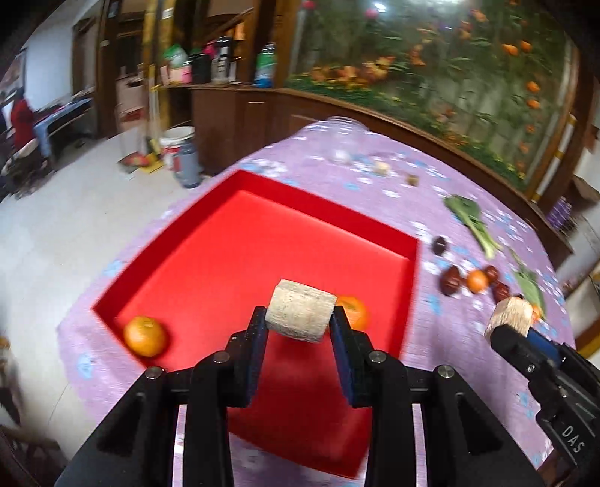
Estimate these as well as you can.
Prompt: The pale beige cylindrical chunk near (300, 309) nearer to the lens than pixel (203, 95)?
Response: Yes

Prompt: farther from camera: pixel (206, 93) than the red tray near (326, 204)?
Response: Yes

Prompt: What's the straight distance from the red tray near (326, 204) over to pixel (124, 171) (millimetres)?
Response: 2256

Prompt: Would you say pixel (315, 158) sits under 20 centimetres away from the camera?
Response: No

